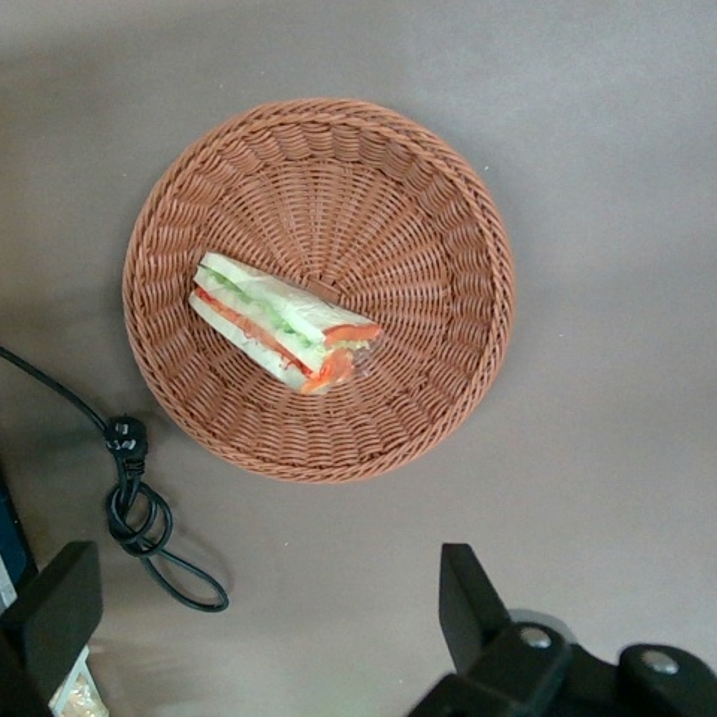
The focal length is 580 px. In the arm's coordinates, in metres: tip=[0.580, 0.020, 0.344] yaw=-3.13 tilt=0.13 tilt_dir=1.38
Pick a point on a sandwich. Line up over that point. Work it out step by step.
Sandwich: pixel (286, 320)
Spot straight below the gripper: (305, 347)
Gap right in the image ~ -0.014 m
Gap up in the image ~ 0.013 m
Image right, in the arm's axes = (cos(yaw), sin(yaw)) = (cos(-3.13), sin(-3.13)) = (-1.000, -0.012)
Image up, in the arm's axes = (-sin(yaw), cos(yaw)) = (0.012, -1.000)
Move = gap right * image right + gap up * image up = -0.014 * (-1.000, -0.012) + 0.013 * (0.012, -1.000) = (0.014, -0.013) m
Target = tip + move = (0.580, 0.020) + (0.014, -0.013) = (0.594, 0.007) m
Distance to move = sqrt(0.014**2 + (-0.013)**2) = 0.019 m
Lined up already (within 0.02 m)? 0.019 < 0.02, so yes
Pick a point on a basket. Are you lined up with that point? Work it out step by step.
Basket: pixel (433, 209)
Spot straight below the gripper: (305, 347)
Gap right in the image ~ 0.095 m
Gap up in the image ~ 0.083 m
Image right, in the arm's axes = (cos(yaw), sin(yaw)) = (cos(-3.13), sin(-3.13)) = (-1.000, -0.012)
Image up, in the arm's axes = (-sin(yaw), cos(yaw)) = (0.012, -1.000)
Move = gap right * image right + gap up * image up = 0.095 * (-1.000, -0.012) + 0.083 * (0.012, -1.000) = (-0.094, -0.084) m
Target = tip + move = (0.580, 0.020) + (-0.094, -0.084) = (0.486, -0.064) m
Distance to move = sqrt((-0.094)**2 + (-0.084)**2) = 0.126 m
Lined up (within 0.02 m)? 0.126 >= 0.02, so no
